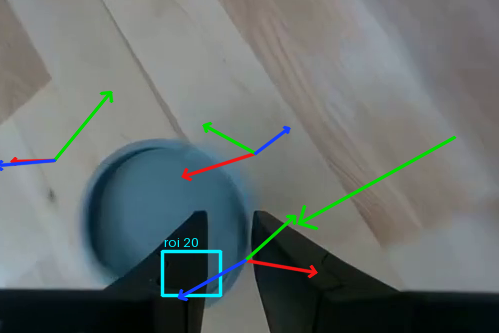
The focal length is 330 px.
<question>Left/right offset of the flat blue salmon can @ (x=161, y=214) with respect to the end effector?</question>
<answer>left 2.7 centimetres</answer>
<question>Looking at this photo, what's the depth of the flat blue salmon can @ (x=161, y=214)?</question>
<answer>about 13.0 centimetres</answer>
